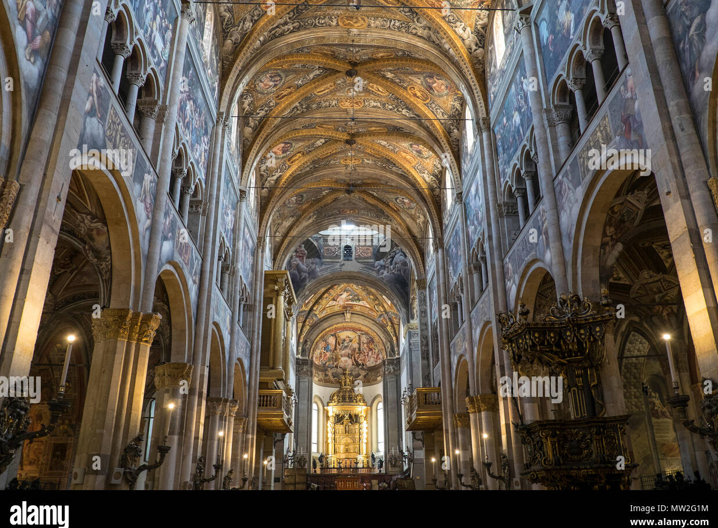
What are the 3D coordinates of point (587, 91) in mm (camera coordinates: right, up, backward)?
(5545, 4179, -14259)

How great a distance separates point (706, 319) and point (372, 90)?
19252mm

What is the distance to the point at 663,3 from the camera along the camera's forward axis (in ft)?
28.8

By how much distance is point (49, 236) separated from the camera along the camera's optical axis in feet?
24.6

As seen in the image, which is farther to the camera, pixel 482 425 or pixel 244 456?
pixel 244 456

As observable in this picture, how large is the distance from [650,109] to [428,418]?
2206 centimetres

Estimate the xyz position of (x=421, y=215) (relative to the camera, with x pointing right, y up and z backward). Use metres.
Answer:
(3.52, 2.68, -32.84)

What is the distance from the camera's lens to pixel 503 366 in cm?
1628

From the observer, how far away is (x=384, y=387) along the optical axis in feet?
159

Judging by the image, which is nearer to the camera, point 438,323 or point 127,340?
point 127,340

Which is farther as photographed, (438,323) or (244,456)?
(438,323)

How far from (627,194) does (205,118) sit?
39.6ft

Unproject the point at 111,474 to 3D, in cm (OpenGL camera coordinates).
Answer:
(-433, -367, -1027)

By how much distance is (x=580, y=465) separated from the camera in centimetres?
873

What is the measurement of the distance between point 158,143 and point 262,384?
1778 centimetres

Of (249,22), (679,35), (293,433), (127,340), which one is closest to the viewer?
(679,35)

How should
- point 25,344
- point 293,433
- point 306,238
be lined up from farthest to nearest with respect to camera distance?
point 293,433 → point 306,238 → point 25,344

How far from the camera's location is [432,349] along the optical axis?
1232 inches

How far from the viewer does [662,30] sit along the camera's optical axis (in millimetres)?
8580

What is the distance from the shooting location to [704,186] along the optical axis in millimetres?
7387

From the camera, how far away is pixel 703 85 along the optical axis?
25.2 feet

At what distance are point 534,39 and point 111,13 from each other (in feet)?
32.5

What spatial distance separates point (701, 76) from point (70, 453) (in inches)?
900
